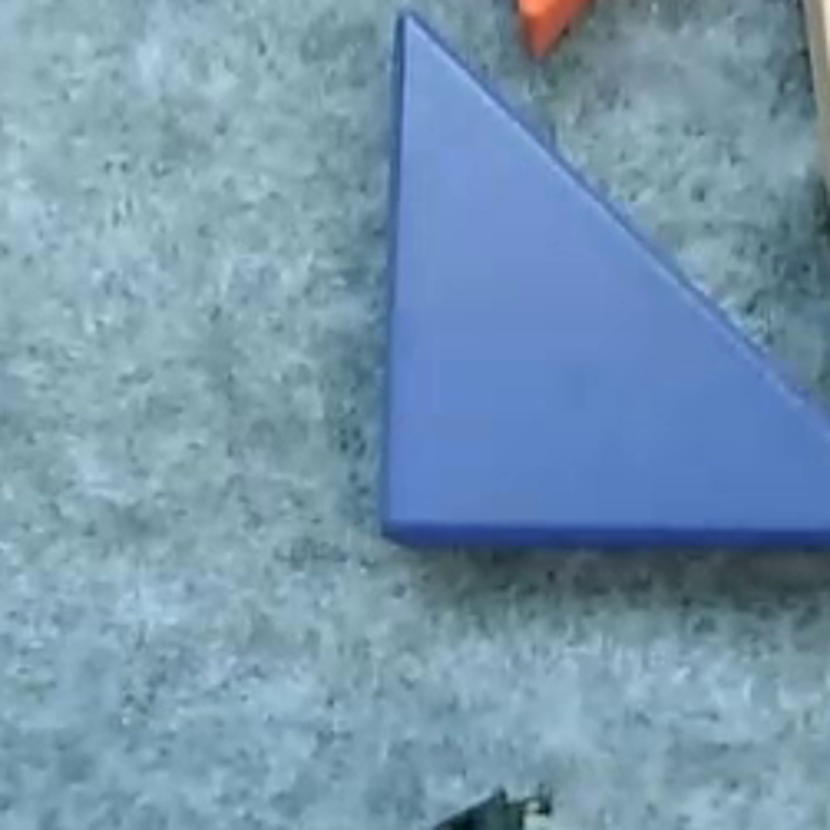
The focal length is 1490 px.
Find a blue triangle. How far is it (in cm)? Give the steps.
Location: (573, 395)
Endpoints: (409, 540), (672, 270)
Size in the image = √((672 - 409)² + (540 - 270)²) = 377 px
Physical size ≈ 3.2 cm
Depth = focal length × physical size / size in the image = 1490 × 3.2 / 377 = 12.6 cm
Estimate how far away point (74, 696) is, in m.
0.136
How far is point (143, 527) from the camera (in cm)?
13.7
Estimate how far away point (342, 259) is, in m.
0.139
